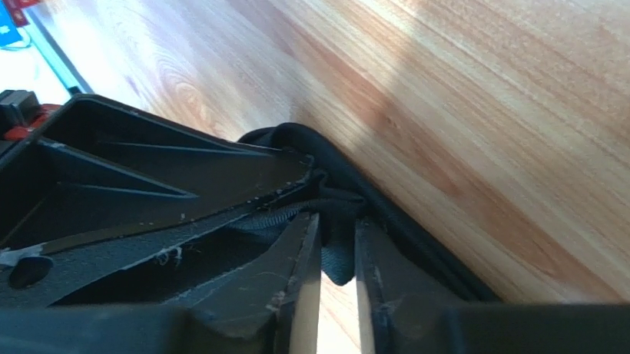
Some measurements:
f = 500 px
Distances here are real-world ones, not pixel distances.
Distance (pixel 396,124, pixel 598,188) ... 50 millimeters
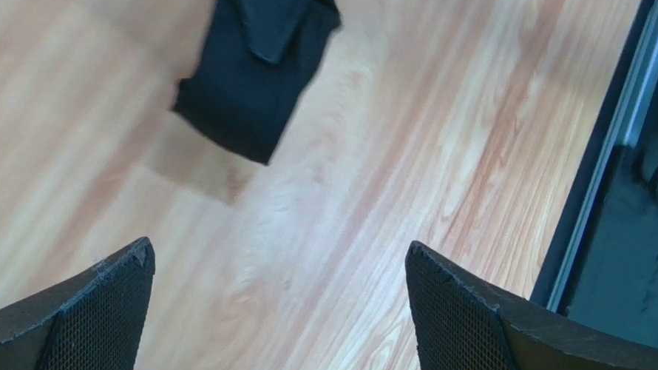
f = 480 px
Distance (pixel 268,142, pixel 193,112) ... 40 millimeters
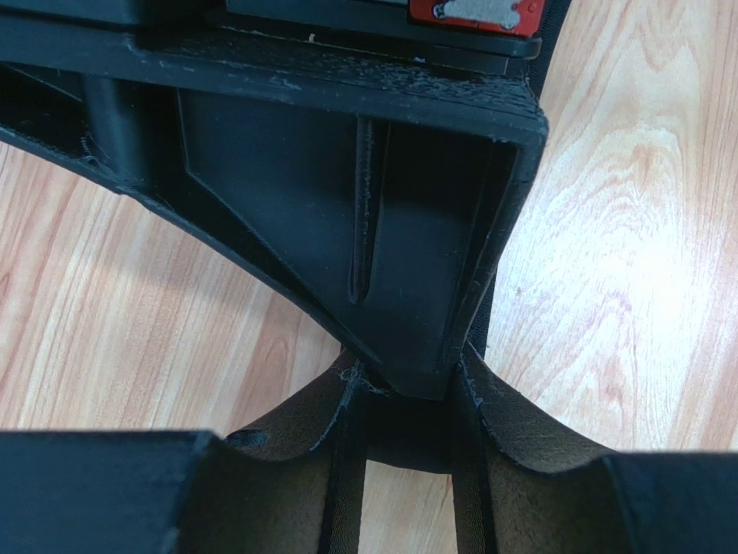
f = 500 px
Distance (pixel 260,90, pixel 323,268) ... 41 millimeters
